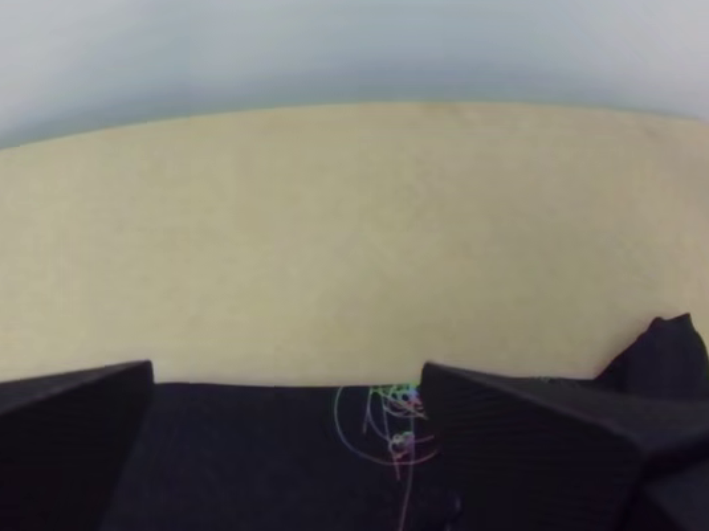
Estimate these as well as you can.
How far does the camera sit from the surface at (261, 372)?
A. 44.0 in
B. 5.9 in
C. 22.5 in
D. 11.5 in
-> D
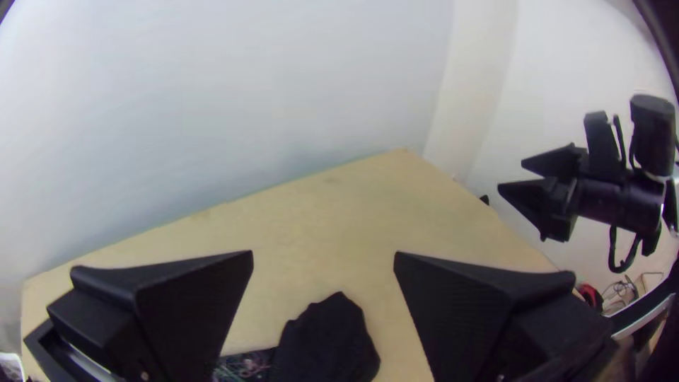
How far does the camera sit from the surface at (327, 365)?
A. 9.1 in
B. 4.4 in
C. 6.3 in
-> A
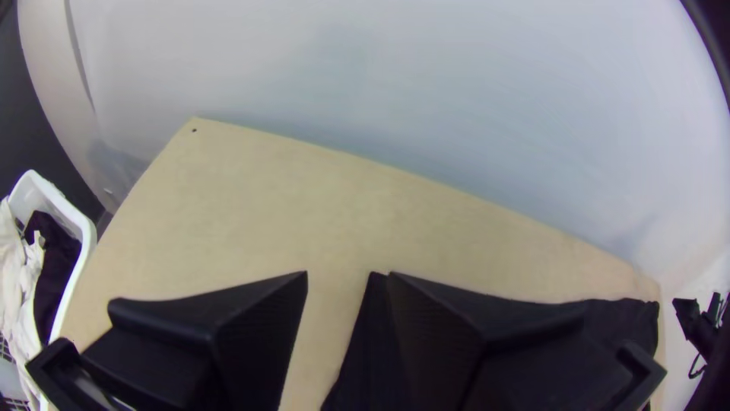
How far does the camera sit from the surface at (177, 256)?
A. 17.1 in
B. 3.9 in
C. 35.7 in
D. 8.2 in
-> D
